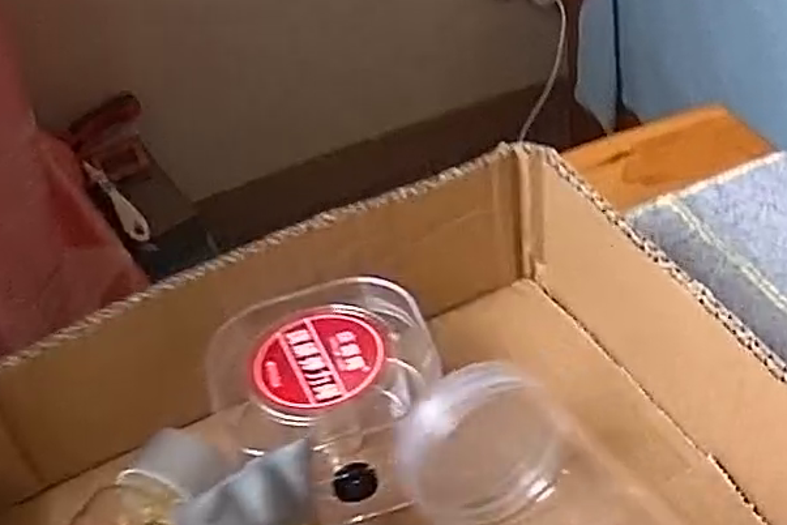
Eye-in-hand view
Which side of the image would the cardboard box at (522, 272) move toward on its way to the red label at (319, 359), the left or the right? left
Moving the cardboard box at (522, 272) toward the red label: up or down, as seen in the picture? down
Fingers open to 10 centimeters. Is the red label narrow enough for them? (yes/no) yes
